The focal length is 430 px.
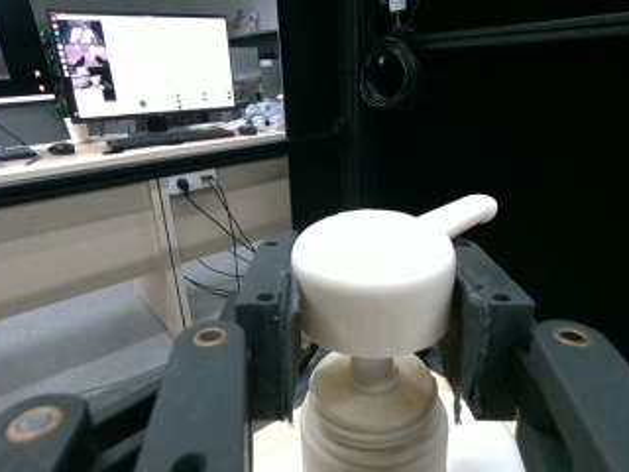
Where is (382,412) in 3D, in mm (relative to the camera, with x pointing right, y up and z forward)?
(15, -39, 94)

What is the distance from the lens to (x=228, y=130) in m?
1.669

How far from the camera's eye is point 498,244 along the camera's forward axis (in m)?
1.049

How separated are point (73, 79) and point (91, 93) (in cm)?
6.5

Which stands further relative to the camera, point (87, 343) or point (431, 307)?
point (87, 343)

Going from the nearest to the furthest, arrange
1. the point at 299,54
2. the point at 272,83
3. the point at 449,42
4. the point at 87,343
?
the point at 449,42 → the point at 299,54 → the point at 87,343 → the point at 272,83

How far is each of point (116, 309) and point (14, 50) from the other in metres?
1.072

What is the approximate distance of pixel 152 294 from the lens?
5.934 feet

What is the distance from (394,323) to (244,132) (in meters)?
1.624

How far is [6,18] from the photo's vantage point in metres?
1.414

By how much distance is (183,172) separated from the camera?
38.85 inches

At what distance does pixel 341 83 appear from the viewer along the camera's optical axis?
1.180 meters

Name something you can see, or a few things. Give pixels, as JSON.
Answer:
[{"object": "short spout", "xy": [458, 213]}]

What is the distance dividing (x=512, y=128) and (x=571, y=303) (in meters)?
0.423

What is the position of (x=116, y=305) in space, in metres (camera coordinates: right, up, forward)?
(-0.893, -0.316, 1.961)

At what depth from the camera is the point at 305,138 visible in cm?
116.0

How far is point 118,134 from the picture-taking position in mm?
1690

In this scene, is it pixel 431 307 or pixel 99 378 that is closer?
pixel 431 307
